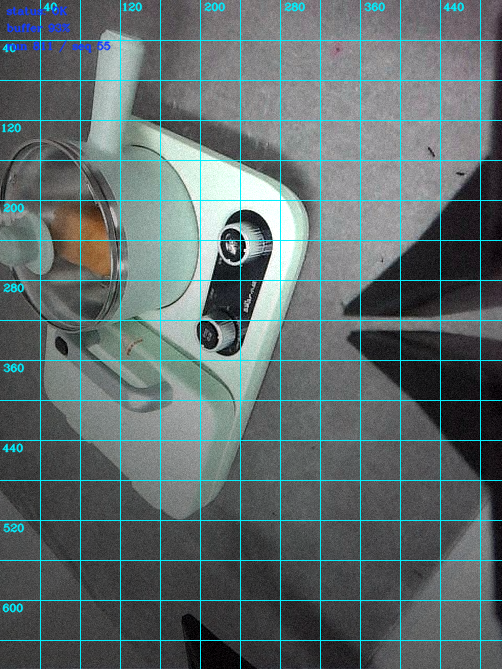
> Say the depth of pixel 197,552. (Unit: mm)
625 mm
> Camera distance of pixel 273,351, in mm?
464 mm
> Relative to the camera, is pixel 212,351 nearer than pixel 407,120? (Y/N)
N
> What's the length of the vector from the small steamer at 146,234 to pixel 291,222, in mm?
112 mm
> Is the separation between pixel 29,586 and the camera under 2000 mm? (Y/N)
Y
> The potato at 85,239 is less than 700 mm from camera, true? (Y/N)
Y
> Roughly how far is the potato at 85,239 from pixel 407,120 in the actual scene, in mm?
259 mm
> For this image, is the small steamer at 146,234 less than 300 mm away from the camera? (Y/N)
N
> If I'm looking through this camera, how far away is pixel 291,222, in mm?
356 mm
